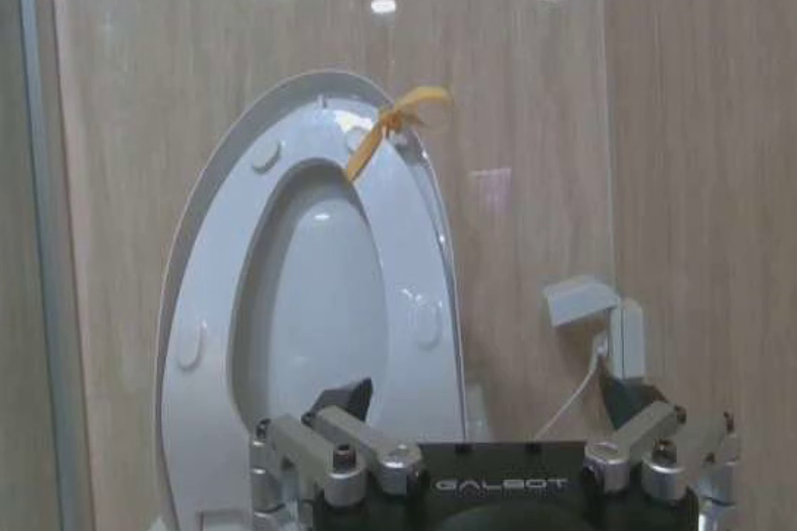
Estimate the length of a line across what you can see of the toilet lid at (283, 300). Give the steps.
Actual size ≈ 37.9 cm
Endpoints: (161, 311), (453, 287)
Apparent size = √((453 − 161)² + (311 − 287)²) = 293 px
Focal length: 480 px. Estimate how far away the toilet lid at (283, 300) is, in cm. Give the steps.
Distance = focal length × actual size / apparent size = 480 × 37.9 / 293 = 62.1 cm
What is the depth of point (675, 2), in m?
0.65
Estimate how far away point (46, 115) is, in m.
0.92
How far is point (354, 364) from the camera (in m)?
0.65
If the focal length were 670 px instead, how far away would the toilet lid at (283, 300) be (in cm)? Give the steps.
Distance = focal length × actual size / apparent size = 670 × 37.9 / 293 = 86.7 cm
